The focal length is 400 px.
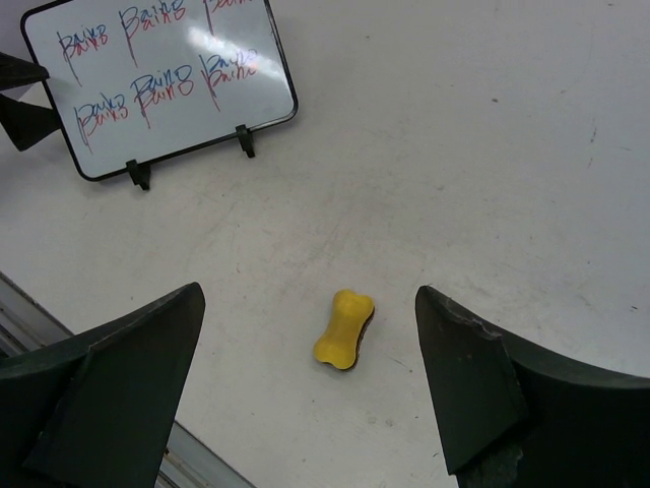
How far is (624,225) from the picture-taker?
1.234 feet

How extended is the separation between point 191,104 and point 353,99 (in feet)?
0.672

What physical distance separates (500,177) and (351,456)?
31.6 cm

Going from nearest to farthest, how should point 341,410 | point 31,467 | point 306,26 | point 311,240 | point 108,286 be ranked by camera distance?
1. point 31,467
2. point 341,410
3. point 311,240
4. point 108,286
5. point 306,26

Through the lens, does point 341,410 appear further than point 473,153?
No

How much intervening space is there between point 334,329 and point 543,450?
311 millimetres

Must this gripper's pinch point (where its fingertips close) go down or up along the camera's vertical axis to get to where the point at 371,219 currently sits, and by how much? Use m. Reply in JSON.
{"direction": "up", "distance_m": 0.050}

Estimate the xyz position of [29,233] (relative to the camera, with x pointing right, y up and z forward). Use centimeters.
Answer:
(-40.0, 2.3, 53.3)

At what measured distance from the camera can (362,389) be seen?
1.185 feet

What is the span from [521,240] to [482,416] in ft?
1.132

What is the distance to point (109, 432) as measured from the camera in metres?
0.086

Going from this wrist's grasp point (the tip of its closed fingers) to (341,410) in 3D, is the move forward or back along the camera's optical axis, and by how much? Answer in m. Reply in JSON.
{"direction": "forward", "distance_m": 0.208}

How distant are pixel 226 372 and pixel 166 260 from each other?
0.159 metres

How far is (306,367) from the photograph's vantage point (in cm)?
38.1

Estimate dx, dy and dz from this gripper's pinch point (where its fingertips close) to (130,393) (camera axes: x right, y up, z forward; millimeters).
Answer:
(-41, -18, -54)

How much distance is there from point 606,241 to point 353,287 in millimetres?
244

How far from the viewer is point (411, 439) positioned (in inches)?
13.23

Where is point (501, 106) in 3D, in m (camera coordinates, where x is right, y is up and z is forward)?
(0.207, 0.169, 0.464)

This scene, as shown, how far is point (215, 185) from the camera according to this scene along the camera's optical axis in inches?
19.70

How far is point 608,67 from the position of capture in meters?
0.456

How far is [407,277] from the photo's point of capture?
1.307ft

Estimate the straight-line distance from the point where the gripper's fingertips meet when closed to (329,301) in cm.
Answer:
25.7

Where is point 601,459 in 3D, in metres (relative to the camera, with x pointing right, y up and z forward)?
(0.039, -0.029, 0.056)

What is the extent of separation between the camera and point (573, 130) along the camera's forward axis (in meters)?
0.430

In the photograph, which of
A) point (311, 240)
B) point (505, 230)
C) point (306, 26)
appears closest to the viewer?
point (505, 230)

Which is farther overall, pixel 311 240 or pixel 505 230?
pixel 311 240

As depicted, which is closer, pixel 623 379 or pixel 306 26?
pixel 623 379
